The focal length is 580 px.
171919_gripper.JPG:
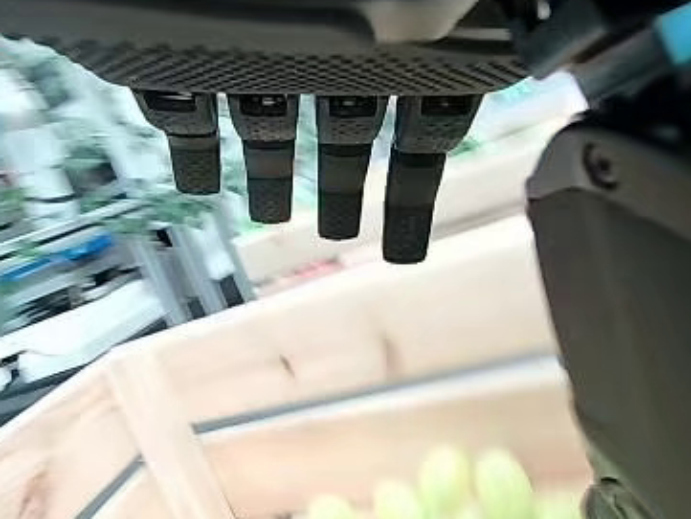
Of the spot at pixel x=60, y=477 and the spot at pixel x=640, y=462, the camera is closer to the spot at pixel x=640, y=462.
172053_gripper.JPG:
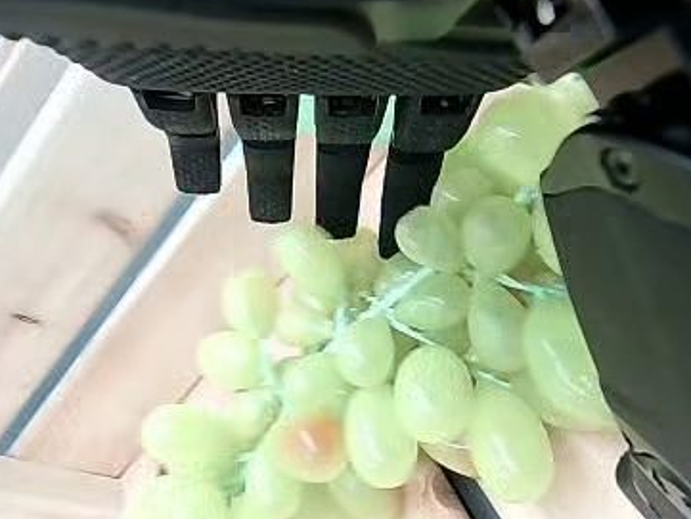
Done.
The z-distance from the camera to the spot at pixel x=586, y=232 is 0.070 metres.
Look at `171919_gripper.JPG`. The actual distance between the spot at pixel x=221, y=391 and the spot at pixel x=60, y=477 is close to 0.103 metres.
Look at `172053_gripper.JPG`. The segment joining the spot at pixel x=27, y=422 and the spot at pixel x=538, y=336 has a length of 0.270 metres.
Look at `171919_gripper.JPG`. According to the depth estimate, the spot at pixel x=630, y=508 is 0.087 metres from the camera.
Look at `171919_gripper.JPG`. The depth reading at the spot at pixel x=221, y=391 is 0.361 metres.
